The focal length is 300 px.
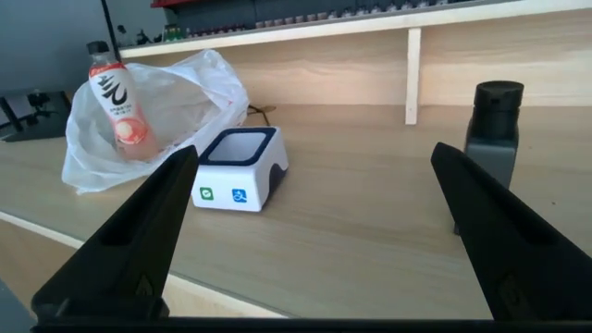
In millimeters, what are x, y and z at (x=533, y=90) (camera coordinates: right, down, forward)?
(387, -124, 490)

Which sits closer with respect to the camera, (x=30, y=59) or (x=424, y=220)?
(x=424, y=220)

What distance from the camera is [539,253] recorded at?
7.1 cm

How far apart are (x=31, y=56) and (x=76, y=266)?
1046 millimetres

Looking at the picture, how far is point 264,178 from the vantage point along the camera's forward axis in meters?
0.358

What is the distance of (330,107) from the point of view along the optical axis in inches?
25.91

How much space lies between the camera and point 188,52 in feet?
2.449

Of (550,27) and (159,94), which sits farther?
(159,94)

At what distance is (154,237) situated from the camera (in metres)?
0.082

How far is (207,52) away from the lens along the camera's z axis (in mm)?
567

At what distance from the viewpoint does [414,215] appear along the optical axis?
319mm

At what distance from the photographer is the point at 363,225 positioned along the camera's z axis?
1.043ft

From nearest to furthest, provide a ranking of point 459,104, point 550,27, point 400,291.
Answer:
point 400,291
point 550,27
point 459,104

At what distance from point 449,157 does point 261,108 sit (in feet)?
2.153

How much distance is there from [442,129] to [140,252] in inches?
19.42

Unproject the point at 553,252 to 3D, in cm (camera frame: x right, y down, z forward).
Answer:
(6.1, 2.0, 7.1)

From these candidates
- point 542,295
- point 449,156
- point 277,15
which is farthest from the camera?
point 277,15

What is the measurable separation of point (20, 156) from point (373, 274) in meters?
0.859

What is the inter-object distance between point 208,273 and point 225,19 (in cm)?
226.7

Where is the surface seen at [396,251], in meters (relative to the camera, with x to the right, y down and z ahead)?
(0.094, 0.079, 0.281)

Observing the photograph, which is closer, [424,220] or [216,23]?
[424,220]

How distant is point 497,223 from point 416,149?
37.7 centimetres

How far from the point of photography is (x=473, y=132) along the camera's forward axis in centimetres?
24.1
